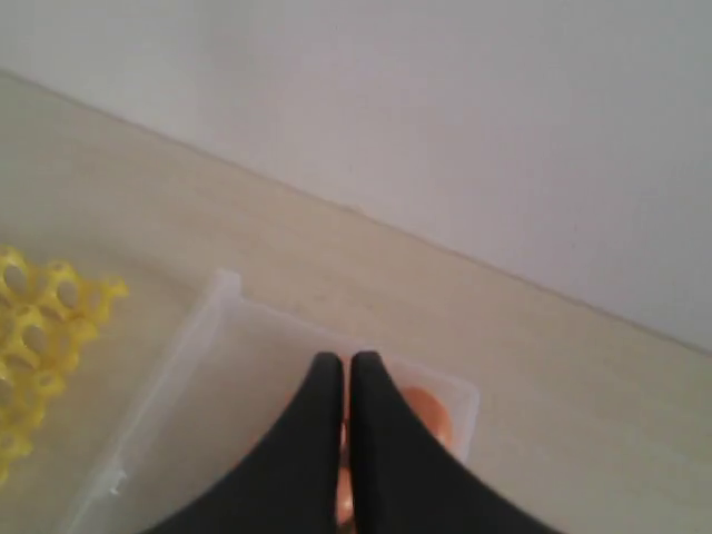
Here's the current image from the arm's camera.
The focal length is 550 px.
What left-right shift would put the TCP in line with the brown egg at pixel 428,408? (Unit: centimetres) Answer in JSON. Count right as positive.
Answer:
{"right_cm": 6.3}
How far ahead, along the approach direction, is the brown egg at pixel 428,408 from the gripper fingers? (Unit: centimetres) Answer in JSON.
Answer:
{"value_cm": 26.6}
